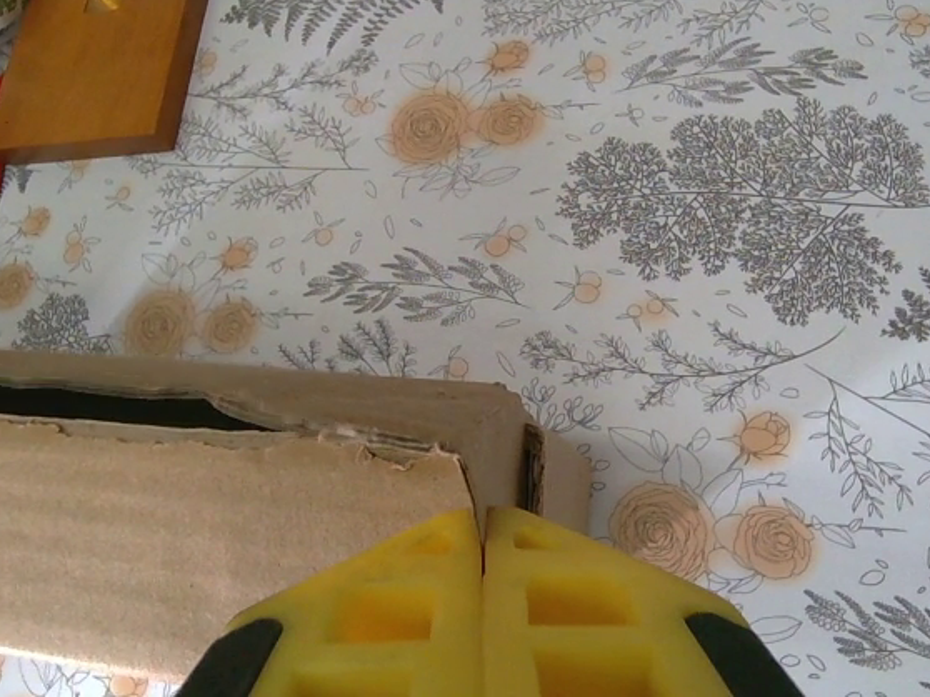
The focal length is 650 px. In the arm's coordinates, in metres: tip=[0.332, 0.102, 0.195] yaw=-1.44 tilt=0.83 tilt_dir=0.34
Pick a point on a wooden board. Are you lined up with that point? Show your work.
Wooden board: pixel (95, 79)
Where the gripper would land if lowered vertically: (578, 545)
Gap right in the image: about -0.259 m
Gap up in the image: about 0.257 m
Image right, in the arm's axes = (cos(yaw), sin(yaw)) = (cos(-1.44), sin(-1.44)) = (0.130, -0.991)
Image up, in the arm's axes = (-sin(yaw), cos(yaw)) = (0.991, 0.130)
Move = gap right * image right + gap up * image up = -0.259 * (0.130, -0.991) + 0.257 * (0.991, 0.130) = (0.221, 0.290) m
Goal = tip + move = (0.332, 0.102) + (0.221, 0.290) = (0.553, 0.392) m
Distance to move = sqrt(0.221^2 + 0.290^2) = 0.365 m
Lined up (within 0.02 m)? 0.365 >= 0.02, so no
